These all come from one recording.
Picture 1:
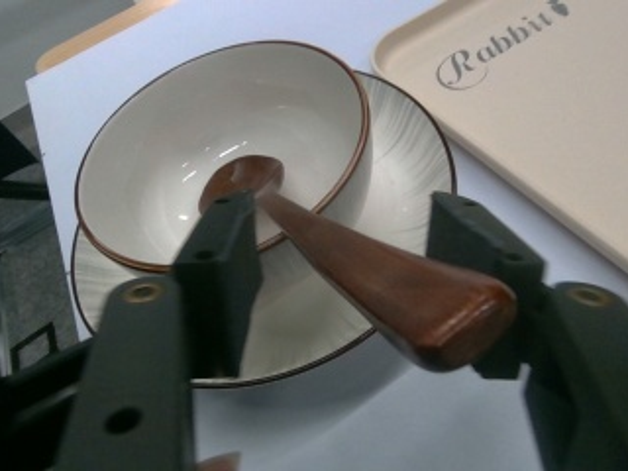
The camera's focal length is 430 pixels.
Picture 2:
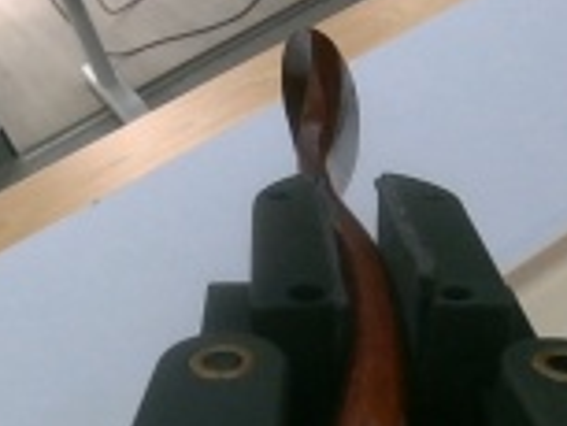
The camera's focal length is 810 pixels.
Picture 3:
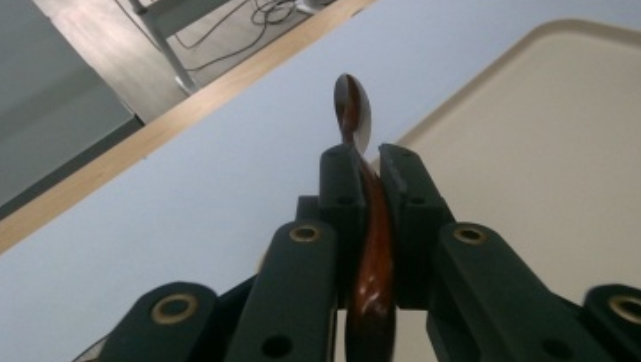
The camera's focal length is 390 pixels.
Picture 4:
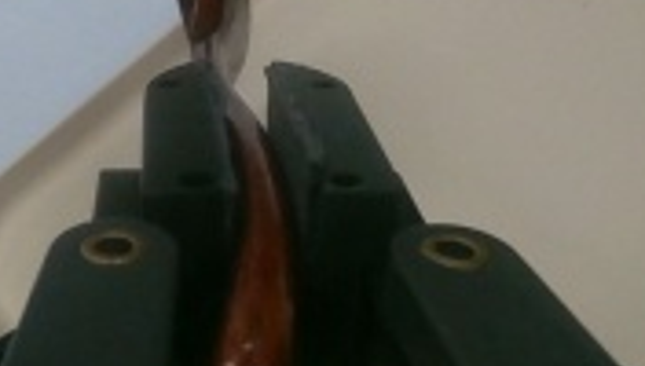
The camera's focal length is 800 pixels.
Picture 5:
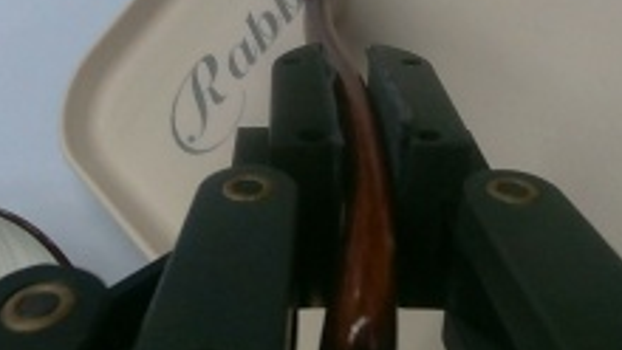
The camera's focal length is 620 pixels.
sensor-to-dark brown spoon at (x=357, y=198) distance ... 3.5in.
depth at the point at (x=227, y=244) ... 2.7in.
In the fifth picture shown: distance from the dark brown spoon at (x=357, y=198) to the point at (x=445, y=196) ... 0.5in.
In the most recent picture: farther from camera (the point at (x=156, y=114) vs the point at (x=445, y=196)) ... The point at (x=156, y=114).
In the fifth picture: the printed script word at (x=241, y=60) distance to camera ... 8.2in.
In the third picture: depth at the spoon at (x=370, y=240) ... 3.4in.
